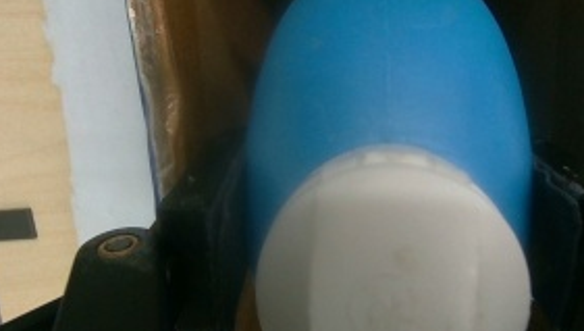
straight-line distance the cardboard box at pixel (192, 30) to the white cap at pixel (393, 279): 8.0 cm
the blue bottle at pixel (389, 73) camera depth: 7.5 cm
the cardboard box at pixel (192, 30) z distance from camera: 11.1 cm
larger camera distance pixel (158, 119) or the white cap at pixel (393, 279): Pixel (158, 119)
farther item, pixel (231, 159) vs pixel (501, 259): Pixel (231, 159)
